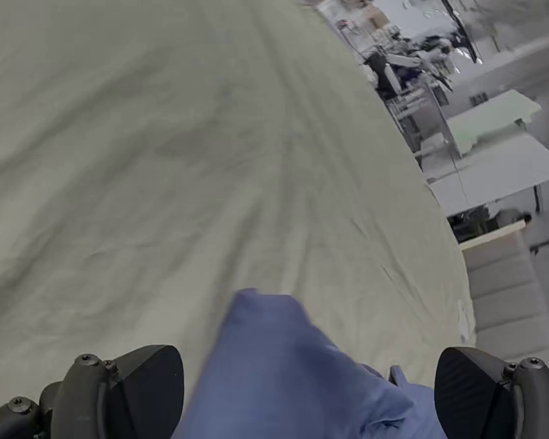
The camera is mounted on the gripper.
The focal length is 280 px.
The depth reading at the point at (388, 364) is 11.4 in.
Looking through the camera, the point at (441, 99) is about 130.3 in away.
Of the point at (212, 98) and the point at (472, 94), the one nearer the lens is the point at (212, 98).
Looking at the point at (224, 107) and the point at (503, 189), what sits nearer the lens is the point at (224, 107).
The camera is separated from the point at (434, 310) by 20.8 in.
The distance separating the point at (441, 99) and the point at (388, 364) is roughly 165.8 in.
